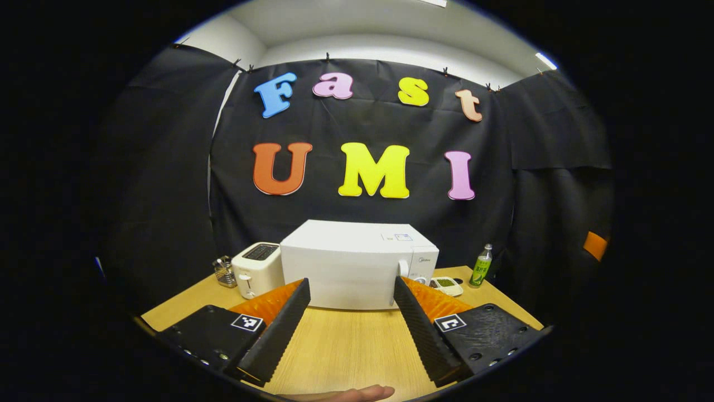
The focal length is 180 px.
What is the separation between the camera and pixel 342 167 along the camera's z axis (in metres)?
0.802

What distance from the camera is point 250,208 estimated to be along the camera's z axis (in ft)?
2.547

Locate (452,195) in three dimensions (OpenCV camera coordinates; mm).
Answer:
(476, -44, 788)

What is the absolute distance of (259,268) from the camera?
1.285ft

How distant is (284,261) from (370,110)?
2.750 feet

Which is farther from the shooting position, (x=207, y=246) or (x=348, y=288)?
(x=207, y=246)

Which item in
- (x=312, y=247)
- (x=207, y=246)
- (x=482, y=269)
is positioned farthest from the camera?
(x=207, y=246)

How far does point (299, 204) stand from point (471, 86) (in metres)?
1.342

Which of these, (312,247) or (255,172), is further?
(255,172)

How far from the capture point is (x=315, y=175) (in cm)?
79.7

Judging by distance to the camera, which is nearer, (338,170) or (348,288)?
(348,288)

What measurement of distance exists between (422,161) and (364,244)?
59.3 cm

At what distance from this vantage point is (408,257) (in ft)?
1.283

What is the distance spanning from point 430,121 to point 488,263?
798mm

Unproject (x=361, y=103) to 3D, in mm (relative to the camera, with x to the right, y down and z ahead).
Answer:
(29, -576, 776)

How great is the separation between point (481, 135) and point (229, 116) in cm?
141.8

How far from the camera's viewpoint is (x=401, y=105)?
30.68 inches

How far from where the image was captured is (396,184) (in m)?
0.805

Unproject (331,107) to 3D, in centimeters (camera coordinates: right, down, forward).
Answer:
(-12.0, -54.8, 77.4)

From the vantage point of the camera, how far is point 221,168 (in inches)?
28.43

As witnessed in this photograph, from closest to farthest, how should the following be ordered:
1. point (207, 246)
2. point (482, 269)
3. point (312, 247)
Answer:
point (312, 247) < point (482, 269) < point (207, 246)

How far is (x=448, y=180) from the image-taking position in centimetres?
78.5

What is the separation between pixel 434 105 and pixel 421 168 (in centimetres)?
43.9
